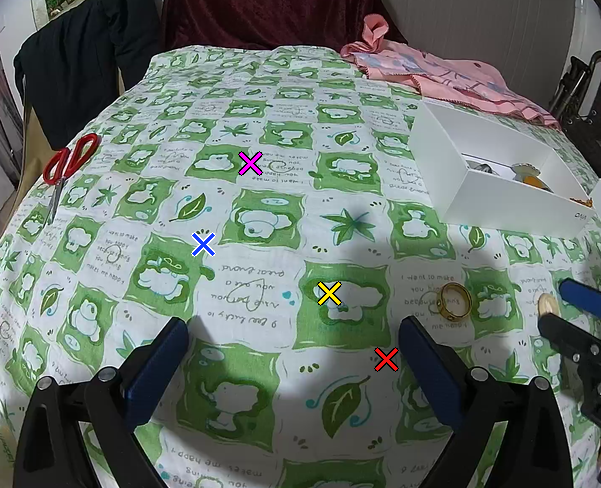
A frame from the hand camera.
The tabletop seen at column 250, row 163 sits 17.9 cm from the camera.
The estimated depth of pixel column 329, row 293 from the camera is 12.1 cm.
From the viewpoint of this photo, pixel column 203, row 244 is 13.6 cm away.
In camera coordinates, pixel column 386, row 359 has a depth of 10.3 cm.
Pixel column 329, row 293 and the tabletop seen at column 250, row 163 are 11.1 cm apart.
